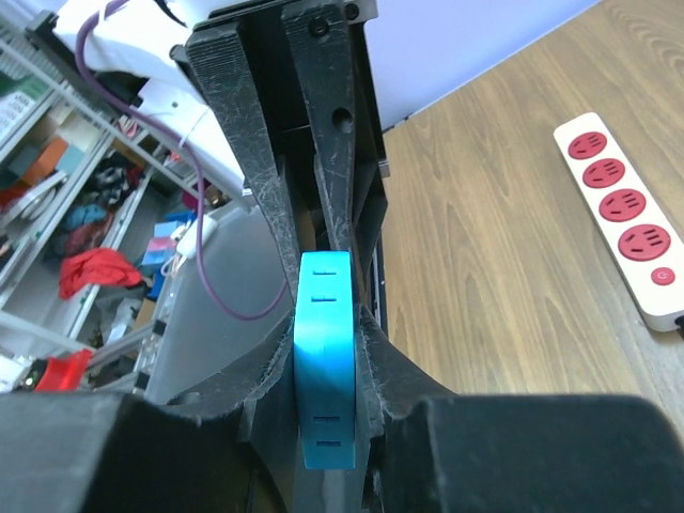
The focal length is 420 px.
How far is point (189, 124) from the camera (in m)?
0.477
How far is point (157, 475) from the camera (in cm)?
3.8
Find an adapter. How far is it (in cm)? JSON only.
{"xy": [325, 362], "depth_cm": 11.2}
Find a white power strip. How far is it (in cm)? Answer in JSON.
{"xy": [632, 224], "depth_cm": 35.9}
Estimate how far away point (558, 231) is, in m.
0.434
